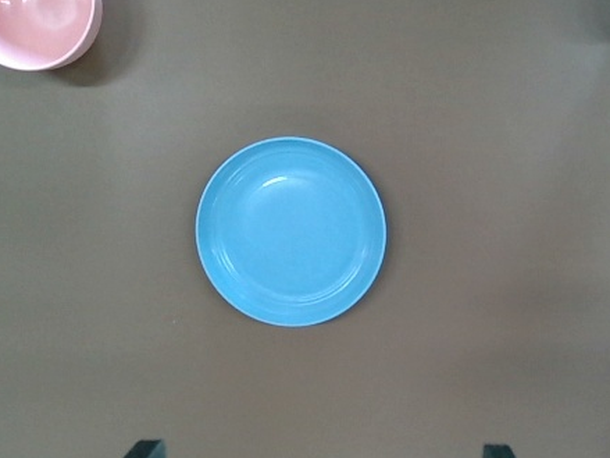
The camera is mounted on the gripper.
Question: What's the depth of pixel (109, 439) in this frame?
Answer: 64.1 centimeters

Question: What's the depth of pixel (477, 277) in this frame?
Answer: 57.2 centimeters

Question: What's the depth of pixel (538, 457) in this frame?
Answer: 58.5 centimeters

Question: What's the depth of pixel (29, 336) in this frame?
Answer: 63.7 centimeters

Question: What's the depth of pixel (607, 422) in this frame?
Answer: 57.2 centimeters

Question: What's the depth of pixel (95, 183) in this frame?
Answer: 60.9 centimeters

